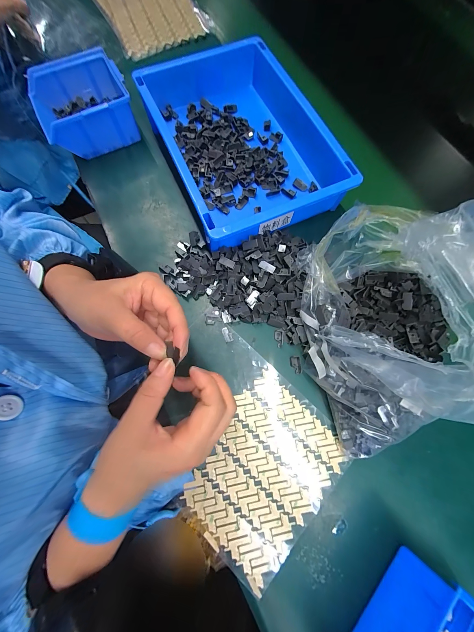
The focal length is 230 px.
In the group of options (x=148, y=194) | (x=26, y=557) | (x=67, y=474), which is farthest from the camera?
(x=148, y=194)

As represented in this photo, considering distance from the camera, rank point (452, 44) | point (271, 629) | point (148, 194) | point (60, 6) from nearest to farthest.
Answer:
1. point (271, 629)
2. point (148, 194)
3. point (60, 6)
4. point (452, 44)

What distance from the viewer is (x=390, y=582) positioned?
225 mm

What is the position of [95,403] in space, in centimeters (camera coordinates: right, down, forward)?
(-14.0, 8.6, 22.8)

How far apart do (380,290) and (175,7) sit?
660 mm

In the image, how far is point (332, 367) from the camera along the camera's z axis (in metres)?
0.244

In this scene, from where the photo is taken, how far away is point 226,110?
1.237 ft

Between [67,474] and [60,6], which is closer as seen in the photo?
[67,474]

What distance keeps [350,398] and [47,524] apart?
0.929 feet

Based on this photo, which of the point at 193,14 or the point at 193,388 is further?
the point at 193,14

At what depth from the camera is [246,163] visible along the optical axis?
13.73 inches

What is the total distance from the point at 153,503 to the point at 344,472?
0.283 meters

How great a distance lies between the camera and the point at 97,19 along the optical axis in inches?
16.82

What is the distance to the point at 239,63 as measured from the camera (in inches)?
14.34

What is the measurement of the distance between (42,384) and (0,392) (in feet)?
0.124

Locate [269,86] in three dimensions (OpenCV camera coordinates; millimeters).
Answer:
(51, -363, 366)

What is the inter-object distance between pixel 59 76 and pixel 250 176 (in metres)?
0.313

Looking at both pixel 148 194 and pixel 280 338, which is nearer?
pixel 280 338

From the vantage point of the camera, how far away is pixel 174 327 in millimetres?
185

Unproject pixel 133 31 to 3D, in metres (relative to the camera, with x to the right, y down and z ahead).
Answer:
(-0.192, -0.528, 0.430)

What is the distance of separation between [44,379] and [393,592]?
0.368 m

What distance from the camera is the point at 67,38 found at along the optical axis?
418mm

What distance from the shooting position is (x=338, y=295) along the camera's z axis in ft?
0.933
